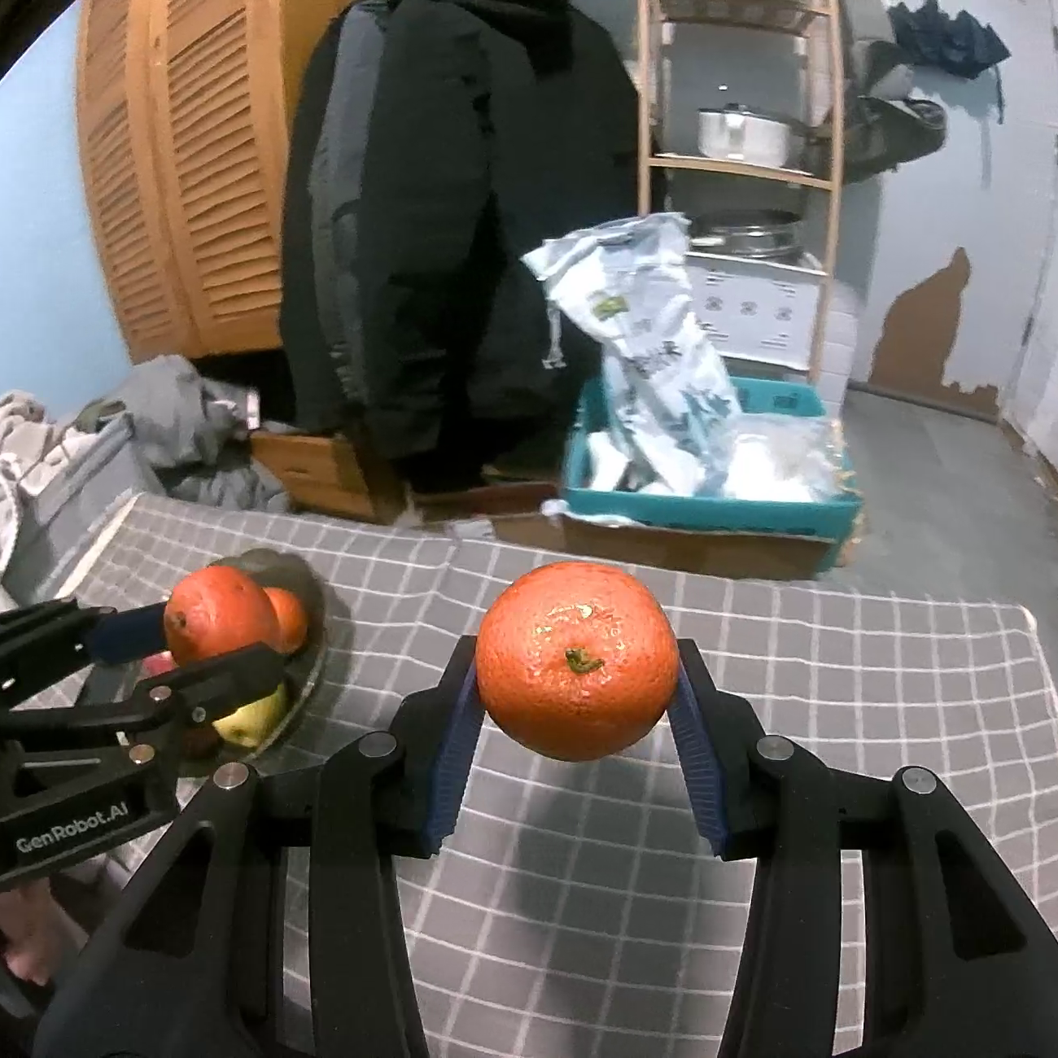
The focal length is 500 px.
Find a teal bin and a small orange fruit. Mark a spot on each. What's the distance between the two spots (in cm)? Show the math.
Teal bin: pixel (829, 519), depth ≈ 52.8 cm
Small orange fruit: pixel (576, 652), depth ≈ 9.1 cm
Gap across the image ≈ 29.4 cm
Depth gap = 52.8 - 9.1 = 43.7 cm
Straight-line distance = sqrt(gap across the image^2 + depth gap^2) = sqrt(29.4^2 + 43.7^2) = 52.7 cm
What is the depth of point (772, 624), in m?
0.38
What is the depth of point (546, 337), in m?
0.62
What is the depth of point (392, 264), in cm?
50.6
